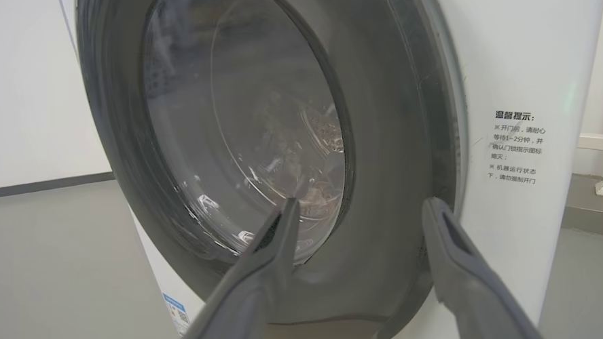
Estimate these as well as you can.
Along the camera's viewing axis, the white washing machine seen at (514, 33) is sixteen centimetres out.
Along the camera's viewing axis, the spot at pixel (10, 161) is one hundred thirty-one centimetres out.
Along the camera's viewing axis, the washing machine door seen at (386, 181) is twenty centimetres out.
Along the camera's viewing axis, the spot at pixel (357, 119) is twenty centimetres out.
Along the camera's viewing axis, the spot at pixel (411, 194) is nineteen centimetres out.
